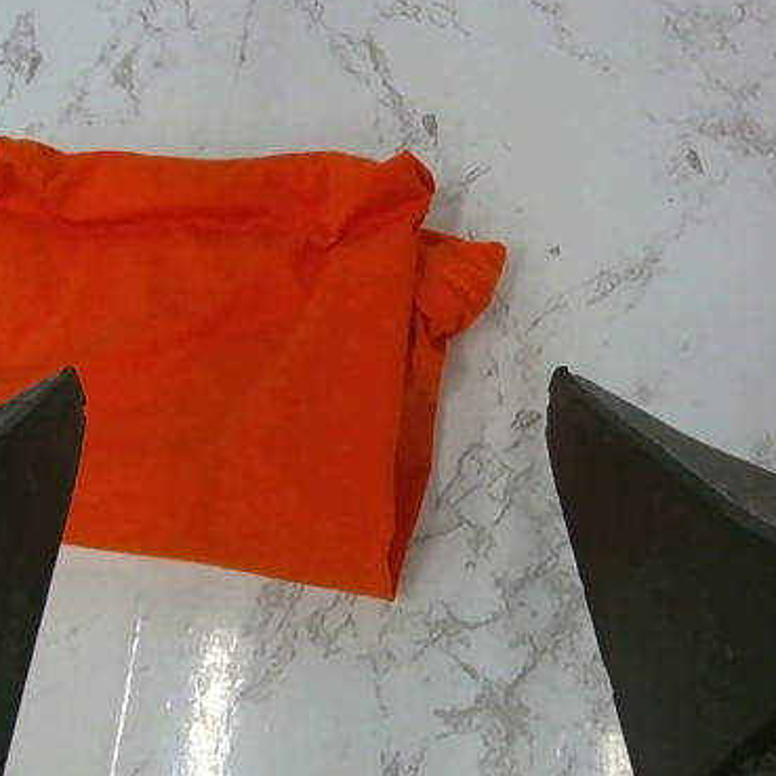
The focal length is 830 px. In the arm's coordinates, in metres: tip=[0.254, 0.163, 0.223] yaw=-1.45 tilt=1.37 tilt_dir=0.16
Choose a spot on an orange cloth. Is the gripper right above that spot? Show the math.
Orange cloth: at (253, 314)
Where the gripper would land: (433, 573)
Error right in the picture ≈ -0.069 m
Error up in the picture ≈ 0.107 m
Picture right, in the arm's axes = (cos(yaw), sin(yaw)) = (cos(-1.45), sin(-1.45)) = (0.121, -0.993)
Picture up, in the arm's axes = (-sin(yaw), cos(yaw)) = (0.993, 0.121)
Move = error right · picture right + error up · picture up = -0.069 · (0.121, -0.993) + 0.107 · (0.993, 0.121) = (0.098, 0.081) m
Target = tip + move = (0.254, 0.163) + (0.098, 0.081) = (0.352, 0.244) m
Length of the move = √(0.098² + 0.081²) = 0.127 m
Lined up (within 0.02 m)? 0.127 ≥ 0.02, so no
